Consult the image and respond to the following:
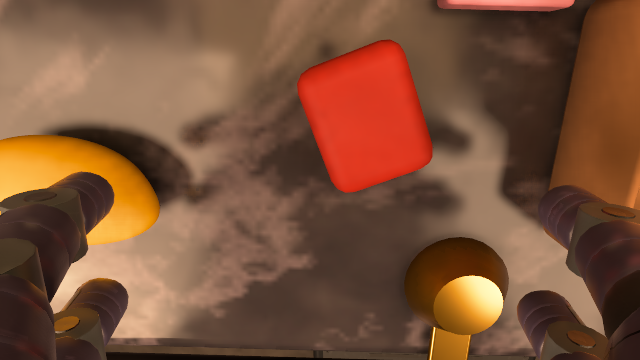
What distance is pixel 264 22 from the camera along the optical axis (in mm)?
184

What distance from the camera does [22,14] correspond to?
0.184m

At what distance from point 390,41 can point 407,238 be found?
4.37 inches

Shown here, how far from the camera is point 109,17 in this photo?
0.603 feet

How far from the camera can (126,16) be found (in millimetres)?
184

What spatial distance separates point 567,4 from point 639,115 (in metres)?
0.056

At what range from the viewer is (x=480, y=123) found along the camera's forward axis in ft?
0.645

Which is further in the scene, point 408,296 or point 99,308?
point 408,296

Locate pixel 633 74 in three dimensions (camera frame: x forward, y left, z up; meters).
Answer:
(0.149, -0.120, 0.040)

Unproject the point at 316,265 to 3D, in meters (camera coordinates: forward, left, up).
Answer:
(0.221, 0.002, -0.049)

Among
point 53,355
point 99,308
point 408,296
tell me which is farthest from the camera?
point 408,296

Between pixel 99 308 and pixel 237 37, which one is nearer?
pixel 99 308

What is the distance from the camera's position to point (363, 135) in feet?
0.504

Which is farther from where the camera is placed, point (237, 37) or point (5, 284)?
point (237, 37)

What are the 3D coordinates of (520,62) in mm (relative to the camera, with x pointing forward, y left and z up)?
(188, -97, 57)

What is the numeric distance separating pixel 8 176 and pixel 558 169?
0.255 m

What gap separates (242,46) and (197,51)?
0.072ft

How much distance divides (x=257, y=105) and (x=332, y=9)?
0.058 metres

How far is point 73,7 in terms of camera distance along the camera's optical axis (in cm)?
18.3

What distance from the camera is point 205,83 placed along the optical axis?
7.57 inches

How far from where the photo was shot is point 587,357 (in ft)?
0.386

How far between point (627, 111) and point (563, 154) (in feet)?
0.137

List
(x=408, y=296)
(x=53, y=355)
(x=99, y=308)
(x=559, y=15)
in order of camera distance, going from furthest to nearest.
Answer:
(x=408, y=296) → (x=559, y=15) → (x=99, y=308) → (x=53, y=355)
